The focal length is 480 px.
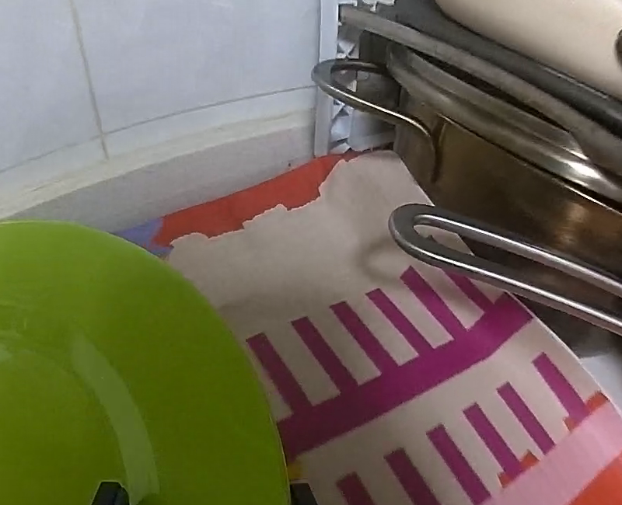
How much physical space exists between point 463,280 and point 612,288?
0.074 metres

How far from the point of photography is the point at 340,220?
275 mm

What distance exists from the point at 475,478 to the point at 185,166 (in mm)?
216

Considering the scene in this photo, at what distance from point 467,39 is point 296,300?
0.493 ft

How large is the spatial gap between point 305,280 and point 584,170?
0.146 metres

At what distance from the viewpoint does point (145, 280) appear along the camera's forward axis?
0.454 feet

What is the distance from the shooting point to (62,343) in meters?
0.133

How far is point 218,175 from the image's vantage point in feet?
0.912

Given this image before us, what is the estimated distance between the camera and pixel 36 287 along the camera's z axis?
5.59 inches

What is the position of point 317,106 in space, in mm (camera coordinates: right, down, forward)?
(7, -92, 293)

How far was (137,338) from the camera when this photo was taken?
128mm

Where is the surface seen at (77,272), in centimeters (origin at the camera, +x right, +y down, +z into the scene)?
(-7.6, 0.4, 14.4)

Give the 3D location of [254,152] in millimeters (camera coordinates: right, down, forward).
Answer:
(-32, -61, 286)

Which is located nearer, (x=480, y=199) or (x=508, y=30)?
(x=508, y=30)

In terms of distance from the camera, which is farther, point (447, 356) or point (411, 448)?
point (447, 356)

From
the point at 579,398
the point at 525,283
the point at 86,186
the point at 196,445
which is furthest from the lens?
the point at 86,186

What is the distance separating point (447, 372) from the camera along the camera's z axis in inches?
8.33

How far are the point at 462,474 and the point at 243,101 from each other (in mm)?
230

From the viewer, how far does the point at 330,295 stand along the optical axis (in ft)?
0.789

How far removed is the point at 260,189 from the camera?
0.288 m

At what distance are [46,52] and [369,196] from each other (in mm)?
180

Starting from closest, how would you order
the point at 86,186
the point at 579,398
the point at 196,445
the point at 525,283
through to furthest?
the point at 196,445 < the point at 525,283 < the point at 579,398 < the point at 86,186
